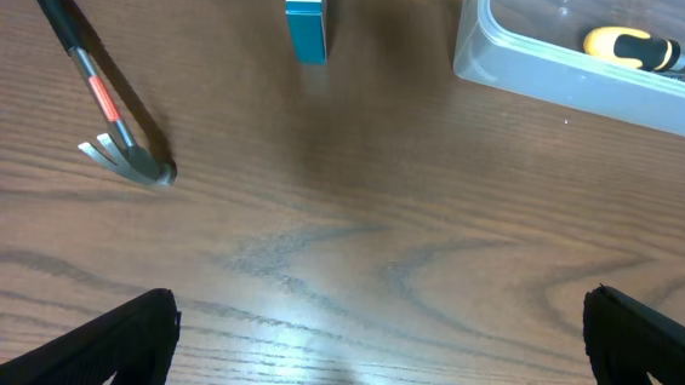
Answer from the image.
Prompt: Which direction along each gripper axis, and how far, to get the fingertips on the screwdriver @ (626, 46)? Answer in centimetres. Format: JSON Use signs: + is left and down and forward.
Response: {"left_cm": -17.9, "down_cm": -2.4, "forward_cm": 23.7}

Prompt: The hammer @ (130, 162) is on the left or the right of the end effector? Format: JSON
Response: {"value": "left"}

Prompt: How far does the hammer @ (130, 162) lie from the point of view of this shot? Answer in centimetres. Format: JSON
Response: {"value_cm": 23.7}

